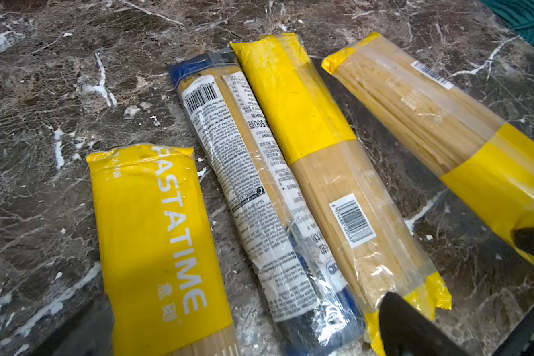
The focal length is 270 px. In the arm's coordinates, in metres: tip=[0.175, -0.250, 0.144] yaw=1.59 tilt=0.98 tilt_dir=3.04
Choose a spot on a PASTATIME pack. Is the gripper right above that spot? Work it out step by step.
PASTATIME pack: pixel (158, 245)
Where the gripper would land: (213, 311)
Offset right in the picture ≈ -0.043 m
Offset up in the picture ≈ 0.040 m
Picture right, in the arm's axes = (cos(yaw), sin(yaw)) = (cos(1.59), sin(1.59)) = (-0.019, 1.000)
Picture up, in the arm's axes = (-sin(yaw), cos(yaw)) = (-1.000, -0.019)
Move = offset right · picture right + offset up · picture up = -0.043 · (-0.019, 1.000) + 0.040 · (-1.000, -0.019) = (-0.039, -0.044) m
Target = tip + move = (0.175, -0.250) + (-0.039, -0.044) = (0.136, -0.294) m
Distance to move = √((-0.039)² + (-0.044)²) = 0.059 m
Lined up (within 0.02 m)? 0.059 ≥ 0.02, so no
